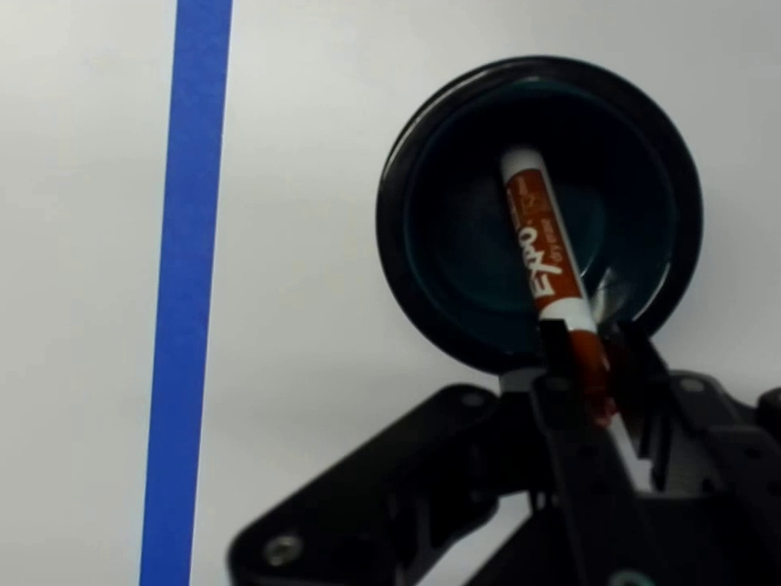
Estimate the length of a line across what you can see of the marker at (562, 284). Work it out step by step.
Real span ~ 1.6 cm
Edge pixels: (532, 295), (581, 279)
Span in the image = sqrt((581 - 532)**2 + (295 - 279)**2) = 52 px
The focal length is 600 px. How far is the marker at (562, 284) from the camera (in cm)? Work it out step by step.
Distance from the camera = focal length * real span / span in the image = 600 * 1.6 / 52 = 18.5 cm
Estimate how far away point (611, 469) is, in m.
0.093
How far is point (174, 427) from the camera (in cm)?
27.8
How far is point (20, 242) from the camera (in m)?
0.265
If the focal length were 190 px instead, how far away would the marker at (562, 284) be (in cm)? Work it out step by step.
Distance from the camera = focal length * real span / span in the image = 190 * 1.6 / 52 = 5.8 cm
